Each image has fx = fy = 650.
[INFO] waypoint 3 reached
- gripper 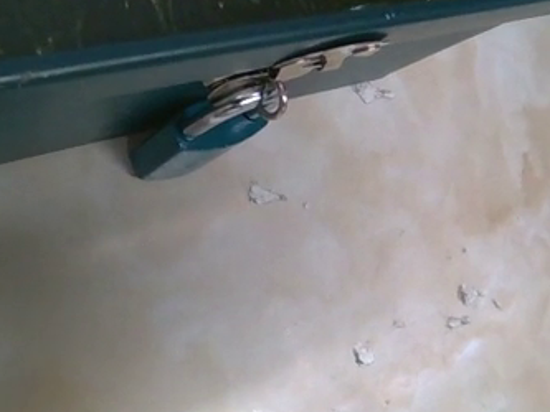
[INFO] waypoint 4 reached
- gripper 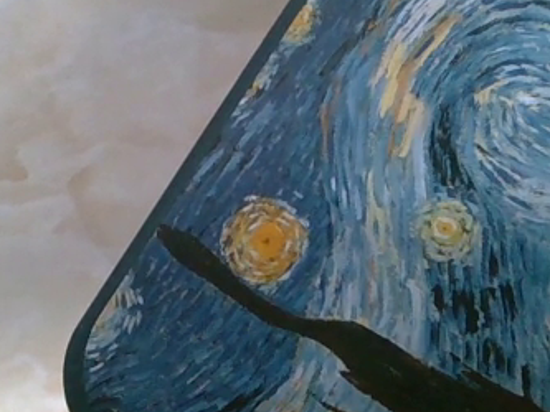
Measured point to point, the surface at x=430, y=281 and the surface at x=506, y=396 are 20mm apart.
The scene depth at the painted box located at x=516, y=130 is 100mm.
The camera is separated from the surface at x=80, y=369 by 97mm.
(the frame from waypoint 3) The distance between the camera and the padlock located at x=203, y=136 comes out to 131mm.
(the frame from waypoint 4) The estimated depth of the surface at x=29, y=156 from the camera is 177mm.
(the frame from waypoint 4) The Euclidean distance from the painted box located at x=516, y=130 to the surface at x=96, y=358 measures 72mm.
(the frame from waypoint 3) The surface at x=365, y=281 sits 189mm from the camera.
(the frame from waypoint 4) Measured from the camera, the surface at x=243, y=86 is 101mm away.
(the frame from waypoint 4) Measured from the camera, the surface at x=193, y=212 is 99mm away.
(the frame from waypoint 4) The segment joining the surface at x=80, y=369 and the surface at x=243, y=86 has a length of 50mm.
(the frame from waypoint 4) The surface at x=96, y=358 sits 97mm from the camera.
